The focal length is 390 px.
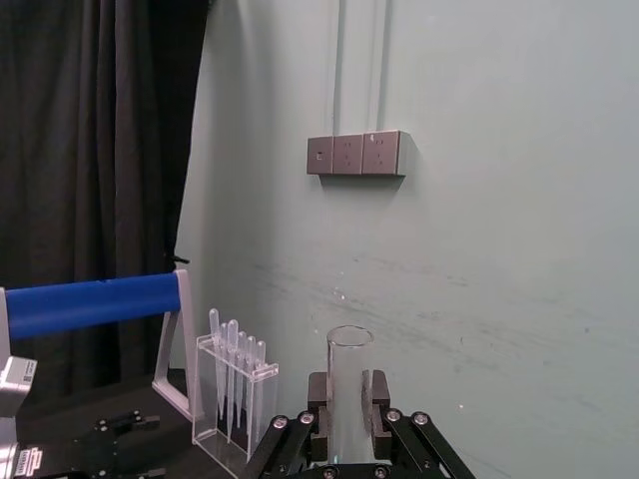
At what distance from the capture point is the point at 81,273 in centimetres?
103.5

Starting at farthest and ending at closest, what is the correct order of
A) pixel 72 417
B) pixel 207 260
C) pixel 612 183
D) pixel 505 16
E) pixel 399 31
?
pixel 207 260 → pixel 399 31 → pixel 72 417 → pixel 505 16 → pixel 612 183

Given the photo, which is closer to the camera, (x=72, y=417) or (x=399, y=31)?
(x=72, y=417)

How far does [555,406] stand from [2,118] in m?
1.395

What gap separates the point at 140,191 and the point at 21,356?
1.928ft

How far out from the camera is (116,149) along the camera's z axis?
0.947 m

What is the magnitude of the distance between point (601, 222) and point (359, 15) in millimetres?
648

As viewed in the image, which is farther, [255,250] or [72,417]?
[255,250]

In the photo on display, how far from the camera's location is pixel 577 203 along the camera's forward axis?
594 mm

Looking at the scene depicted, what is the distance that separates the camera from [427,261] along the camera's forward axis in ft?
2.561

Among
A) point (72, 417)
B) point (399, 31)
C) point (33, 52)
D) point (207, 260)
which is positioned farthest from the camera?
point (207, 260)

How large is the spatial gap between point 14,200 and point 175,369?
2.127 feet

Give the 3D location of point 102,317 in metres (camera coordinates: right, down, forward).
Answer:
(-0.358, 0.117, 0.632)

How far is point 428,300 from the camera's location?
0.782 metres

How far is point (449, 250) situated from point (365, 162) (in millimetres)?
255

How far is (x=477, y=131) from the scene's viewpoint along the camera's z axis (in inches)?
27.38

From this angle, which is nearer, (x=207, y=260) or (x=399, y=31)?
(x=399, y=31)

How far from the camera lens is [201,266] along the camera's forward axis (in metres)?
1.427

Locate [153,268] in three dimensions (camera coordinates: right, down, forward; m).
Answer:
(-0.440, 0.060, 1.015)

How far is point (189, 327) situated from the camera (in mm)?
738

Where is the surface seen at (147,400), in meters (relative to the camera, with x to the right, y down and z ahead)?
(-0.353, 0.311, 0.784)

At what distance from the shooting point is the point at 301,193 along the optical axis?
1036 mm

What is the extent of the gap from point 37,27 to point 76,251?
0.601 m
